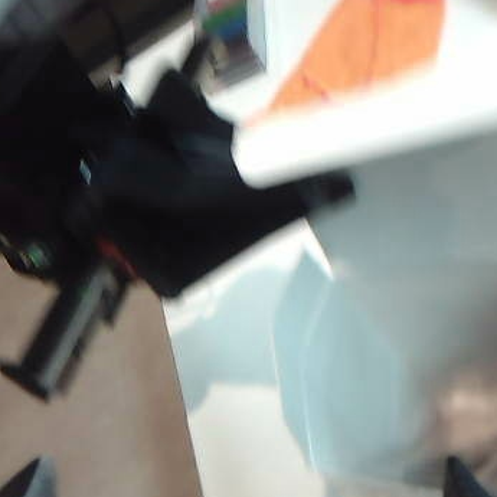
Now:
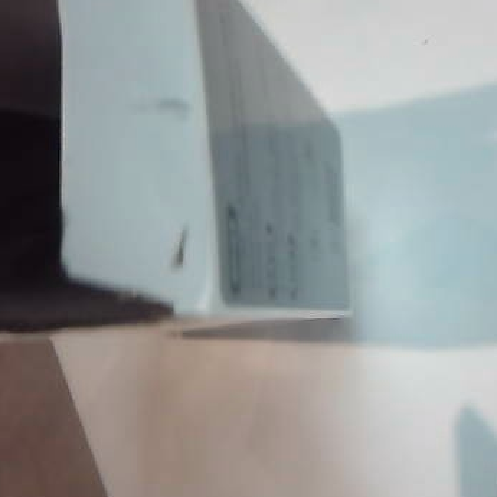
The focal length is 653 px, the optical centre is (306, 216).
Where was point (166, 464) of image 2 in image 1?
out of view
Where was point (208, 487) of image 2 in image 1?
out of view
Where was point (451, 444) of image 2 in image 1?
out of view
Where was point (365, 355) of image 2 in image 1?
out of view
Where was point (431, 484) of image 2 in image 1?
out of view
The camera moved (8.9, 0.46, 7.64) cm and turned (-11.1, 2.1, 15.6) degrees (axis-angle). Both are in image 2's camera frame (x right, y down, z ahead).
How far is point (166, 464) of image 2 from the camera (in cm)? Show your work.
Match in image 1: out of view, so can't triangulate
Depth ~ 32.2 cm
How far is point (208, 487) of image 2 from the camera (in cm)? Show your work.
Match in image 1: out of view, so can't triangulate
Depth ~ 30.4 cm
